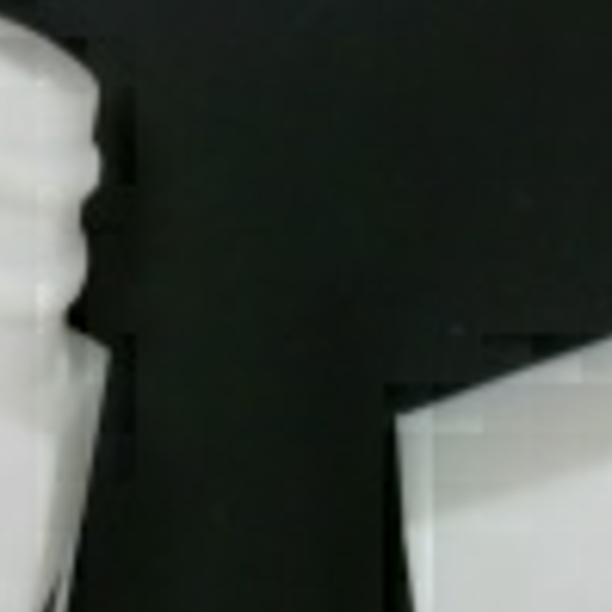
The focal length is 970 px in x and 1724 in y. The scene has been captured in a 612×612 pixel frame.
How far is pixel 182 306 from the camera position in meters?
0.160

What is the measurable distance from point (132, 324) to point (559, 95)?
7.0cm

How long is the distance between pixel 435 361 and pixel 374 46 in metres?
0.030

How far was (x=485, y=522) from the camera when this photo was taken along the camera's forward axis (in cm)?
13.0

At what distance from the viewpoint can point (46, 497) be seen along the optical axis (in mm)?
135

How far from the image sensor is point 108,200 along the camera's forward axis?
15.8 cm

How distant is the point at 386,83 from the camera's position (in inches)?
6.04

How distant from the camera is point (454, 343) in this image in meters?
0.158

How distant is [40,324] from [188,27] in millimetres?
36

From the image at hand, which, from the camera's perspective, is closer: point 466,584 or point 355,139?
point 466,584

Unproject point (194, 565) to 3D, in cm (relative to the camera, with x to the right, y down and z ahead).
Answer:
(-1.9, 2.5, 16.5)

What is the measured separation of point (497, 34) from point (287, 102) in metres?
0.032

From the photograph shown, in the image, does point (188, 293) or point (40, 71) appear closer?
point (40, 71)

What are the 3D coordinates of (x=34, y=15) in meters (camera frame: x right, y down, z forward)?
(-0.043, -0.026, 0.155)

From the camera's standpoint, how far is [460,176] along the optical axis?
0.507 feet

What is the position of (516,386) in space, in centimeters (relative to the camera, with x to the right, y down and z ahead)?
(3.3, 0.7, 15.5)

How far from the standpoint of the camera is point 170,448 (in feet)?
0.534

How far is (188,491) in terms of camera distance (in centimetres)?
16.3

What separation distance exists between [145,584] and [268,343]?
33 millimetres
